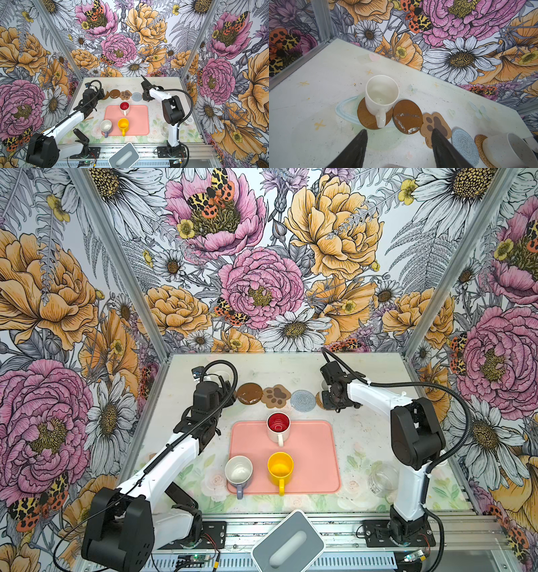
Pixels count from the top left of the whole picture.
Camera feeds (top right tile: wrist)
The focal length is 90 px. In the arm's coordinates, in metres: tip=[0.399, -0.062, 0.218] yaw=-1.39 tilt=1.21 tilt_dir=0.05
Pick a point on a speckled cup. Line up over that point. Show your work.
Speckled cup: pixel (507, 151)
Going straight down, the gripper lands at: (372, 157)
Gap right in the picture ≈ 0.375 m
Gap up in the picture ≈ 0.011 m
Picture right, in the arm's axes = (cos(yaw), sin(yaw)) = (cos(-1.39), sin(-1.39)) = (0.180, -0.984)
Picture up, in the arm's axes = (-sin(yaw), cos(yaw)) = (0.984, 0.180)
Move = gap right × picture right + gap up × picture up = 0.375 × (0.180, -0.984) + 0.011 × (0.984, 0.180) = (0.078, -0.367) m
Goal = tip + move = (0.399, -0.062) + (0.078, -0.367) = (0.477, -0.429) m
Length of the move = √(0.078² + (-0.367)²) = 0.375 m
Lined up to begin with (within 0.02 m)? 0.375 ≥ 0.02, so no
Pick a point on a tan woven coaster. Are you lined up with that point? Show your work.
Tan woven coaster: pixel (480, 147)
Going straight down, the gripper lands at: (372, 157)
Gap right in the picture ≈ 0.384 m
Gap up in the picture ≈ 0.033 m
Picture right, in the arm's axes = (cos(yaw), sin(yaw)) = (cos(-1.39), sin(-1.39)) = (0.180, -0.984)
Picture up, in the arm's axes = (-sin(yaw), cos(yaw)) = (0.984, 0.180)
Move = gap right × picture right + gap up × picture up = 0.384 × (0.180, -0.984) + 0.033 × (0.984, 0.180) = (0.102, -0.372) m
Goal = tip + move = (0.399, -0.062) + (0.102, -0.372) = (0.501, -0.434) m
Length of the move = √(0.102² + (-0.372)²) = 0.386 m
Lined up (within 0.02 m)? 0.386 ≥ 0.02, so no
